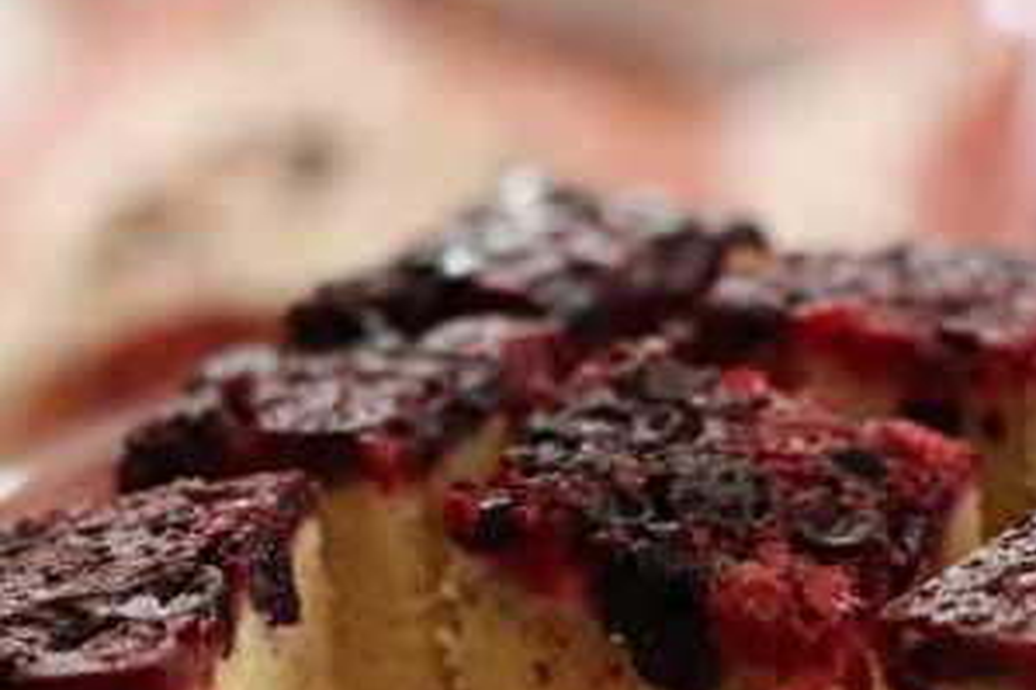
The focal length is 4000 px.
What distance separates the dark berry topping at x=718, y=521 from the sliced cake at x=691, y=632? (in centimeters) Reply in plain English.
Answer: It's about 1.2 centimetres.
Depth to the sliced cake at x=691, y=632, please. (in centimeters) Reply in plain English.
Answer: Approximately 40.3 centimetres.
